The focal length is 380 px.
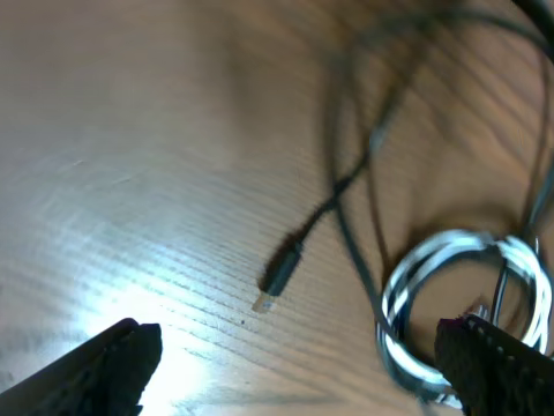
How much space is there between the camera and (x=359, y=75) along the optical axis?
0.652 ft

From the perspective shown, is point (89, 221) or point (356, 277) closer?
point (89, 221)

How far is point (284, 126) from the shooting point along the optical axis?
0.200m

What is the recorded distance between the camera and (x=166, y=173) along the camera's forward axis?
19.8cm

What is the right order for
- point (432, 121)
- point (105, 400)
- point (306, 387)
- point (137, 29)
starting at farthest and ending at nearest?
1. point (306, 387)
2. point (432, 121)
3. point (137, 29)
4. point (105, 400)

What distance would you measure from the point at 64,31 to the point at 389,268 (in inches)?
8.37

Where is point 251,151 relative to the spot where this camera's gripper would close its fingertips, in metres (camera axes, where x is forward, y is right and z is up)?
(0.106, -0.018, 0.064)

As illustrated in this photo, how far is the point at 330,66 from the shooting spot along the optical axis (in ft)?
0.642

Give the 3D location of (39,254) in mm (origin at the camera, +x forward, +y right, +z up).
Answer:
(199, -122, -24)

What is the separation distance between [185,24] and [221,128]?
51mm

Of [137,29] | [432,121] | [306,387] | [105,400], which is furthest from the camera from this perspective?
[306,387]

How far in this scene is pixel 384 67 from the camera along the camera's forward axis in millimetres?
200

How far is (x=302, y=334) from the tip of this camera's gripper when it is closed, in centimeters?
14.6

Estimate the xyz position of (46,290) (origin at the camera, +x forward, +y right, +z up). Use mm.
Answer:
(204, -122, -44)

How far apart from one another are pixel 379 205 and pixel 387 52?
8.4cm

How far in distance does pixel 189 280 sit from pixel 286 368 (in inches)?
3.36

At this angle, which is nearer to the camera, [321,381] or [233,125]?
[233,125]

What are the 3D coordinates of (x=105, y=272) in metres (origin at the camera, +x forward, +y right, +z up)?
(0.206, -0.092, -0.034)

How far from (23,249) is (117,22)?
122mm

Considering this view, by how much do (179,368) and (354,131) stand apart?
0.172 m

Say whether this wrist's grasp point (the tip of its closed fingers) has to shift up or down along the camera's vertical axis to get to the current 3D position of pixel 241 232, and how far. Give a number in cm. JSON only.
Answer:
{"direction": "up", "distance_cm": 2.0}

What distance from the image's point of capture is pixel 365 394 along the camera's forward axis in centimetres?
25.1

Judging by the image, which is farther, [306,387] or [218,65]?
[306,387]

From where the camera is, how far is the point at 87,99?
0.185 meters

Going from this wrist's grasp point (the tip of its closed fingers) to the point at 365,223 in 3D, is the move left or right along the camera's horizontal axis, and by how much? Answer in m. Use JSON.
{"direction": "right", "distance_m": 0.048}

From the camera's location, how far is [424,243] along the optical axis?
0.229 metres

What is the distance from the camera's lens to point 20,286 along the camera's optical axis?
202 mm
